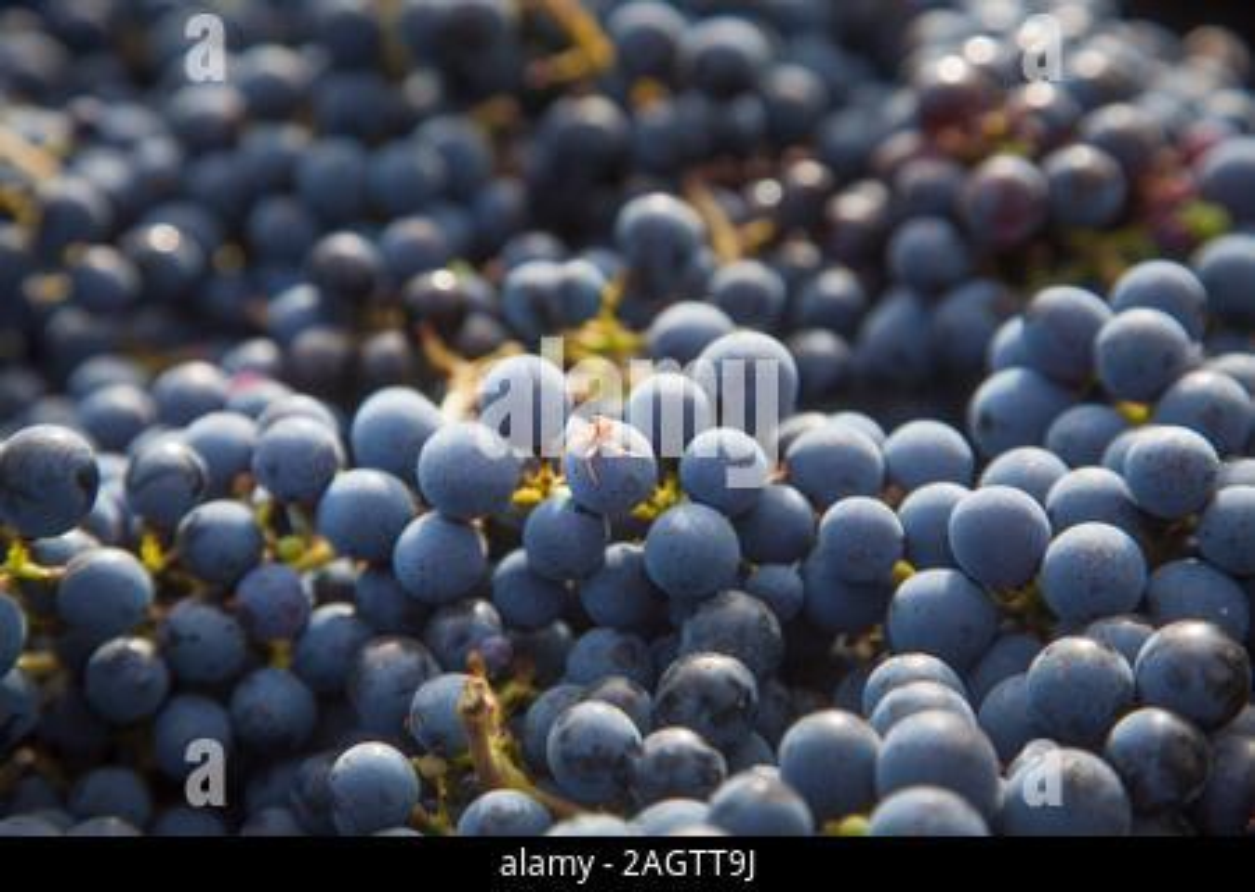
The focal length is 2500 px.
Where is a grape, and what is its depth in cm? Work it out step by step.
Pixel: (941, 759)
Endpoints: (882, 745), (997, 773)
Apparent size = sqrt((997 - 882)^2 + (773 - 745)^2) = 118 px
Actual size: about 1.3 cm
Distance = focal length * actual size / apparent size = 2500 * 1.3 / 118 = 27.5 cm
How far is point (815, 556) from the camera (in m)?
0.322
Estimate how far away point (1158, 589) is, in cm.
31.5
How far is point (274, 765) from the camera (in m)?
0.335
